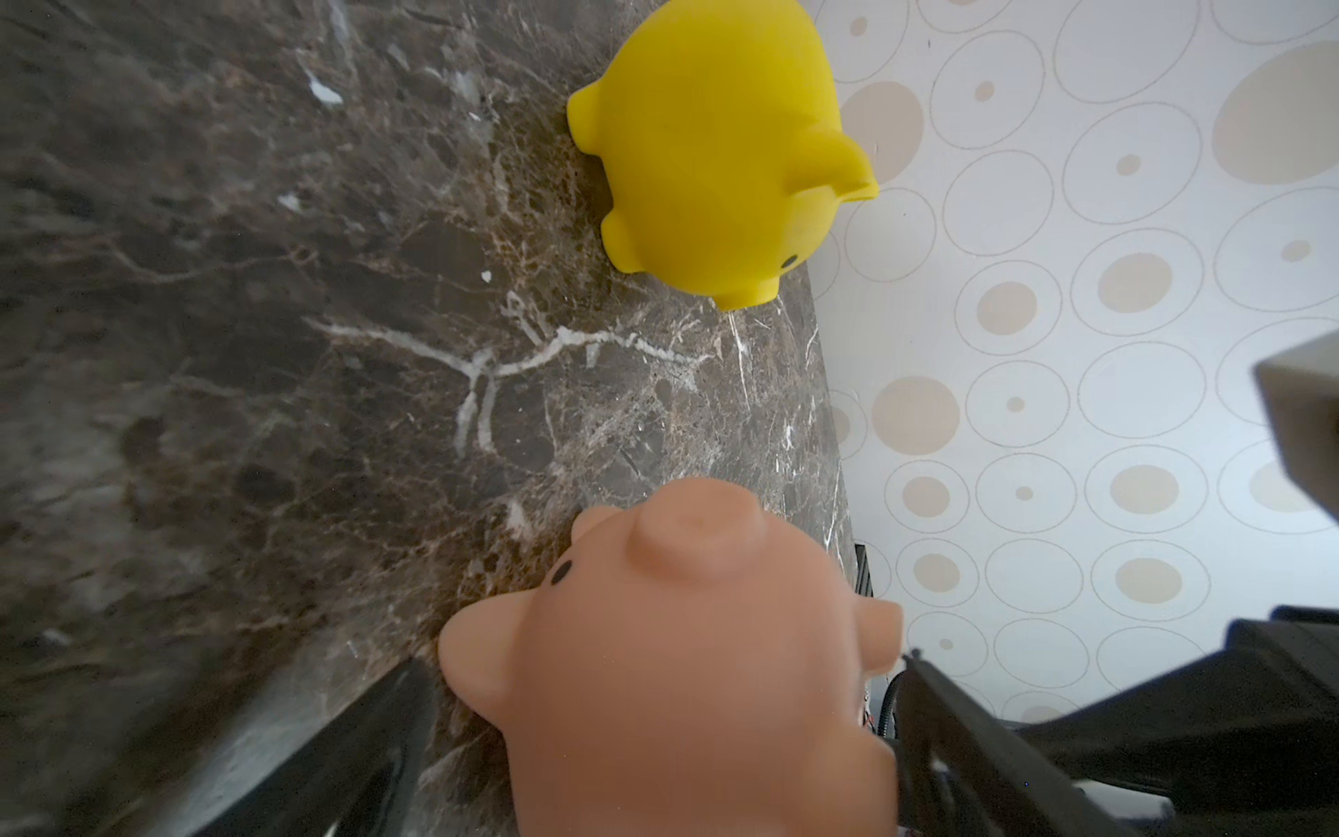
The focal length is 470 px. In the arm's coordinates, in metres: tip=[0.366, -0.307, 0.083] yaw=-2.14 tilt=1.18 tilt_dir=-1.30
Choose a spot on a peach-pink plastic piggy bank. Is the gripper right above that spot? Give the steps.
Peach-pink plastic piggy bank: pixel (667, 678)
Going straight down, the gripper lands at: (663, 683)
Offset right in the picture ≈ -0.002 m
Offset up in the picture ≈ 0.001 m
Picture right, in the arm's axes = (cos(yaw), sin(yaw)) = (cos(-2.14), sin(-2.14)) = (-0.539, -0.842)
Picture up, in the arm's axes = (-sin(yaw), cos(yaw)) = (0.842, -0.539)
Move = offset right * picture right + offset up * picture up = -0.002 * (-0.539, -0.842) + 0.001 * (0.842, -0.539) = (0.002, 0.001) m
Goal = tip + move = (0.366, -0.307) + (0.002, 0.001) = (0.368, -0.306) m
Distance to move = sqrt(0.002^2 + 0.001^2) = 0.002 m
Lined up (within 0.02 m)? 0.002 < 0.02, so yes
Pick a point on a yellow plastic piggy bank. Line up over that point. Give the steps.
Yellow plastic piggy bank: pixel (708, 117)
Going straight down, the gripper lands at: (663, 683)
Offset right in the picture ≈ 0.033 m
Offset up in the picture ≈ 0.169 m
Picture right, in the arm's axes = (cos(yaw), sin(yaw)) = (cos(-2.14), sin(-2.14)) = (-0.539, -0.842)
Picture up, in the arm's axes = (-sin(yaw), cos(yaw)) = (0.842, -0.539)
Move = offset right * picture right + offset up * picture up = 0.033 * (-0.539, -0.842) + 0.169 * (0.842, -0.539) = (0.125, -0.119) m
Goal = tip + move = (0.366, -0.307) + (0.125, -0.119) = (0.491, -0.426) m
Distance to move = sqrt(0.125^2 + (-0.119)^2) = 0.173 m
Lined up before the move (within 0.02 m)? 0.173 >= 0.02, so no
